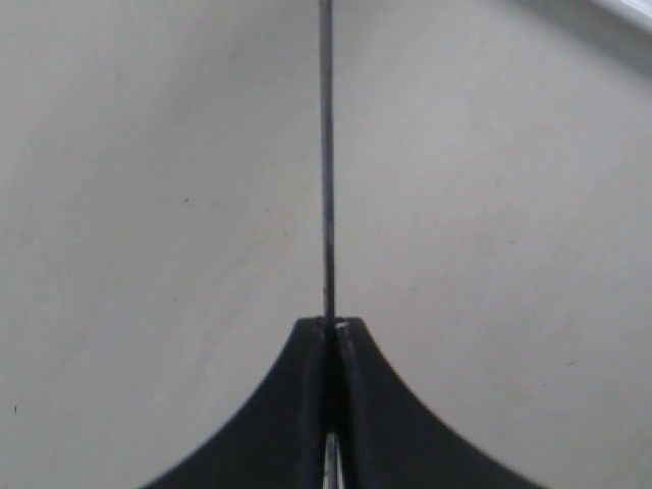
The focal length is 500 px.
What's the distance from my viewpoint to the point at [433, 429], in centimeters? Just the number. 7.2
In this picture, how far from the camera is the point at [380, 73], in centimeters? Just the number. 26.2
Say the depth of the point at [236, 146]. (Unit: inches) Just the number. 10.9
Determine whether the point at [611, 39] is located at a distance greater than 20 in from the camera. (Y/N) N
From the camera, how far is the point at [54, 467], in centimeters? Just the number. 30.4
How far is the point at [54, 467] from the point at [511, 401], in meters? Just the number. 0.268
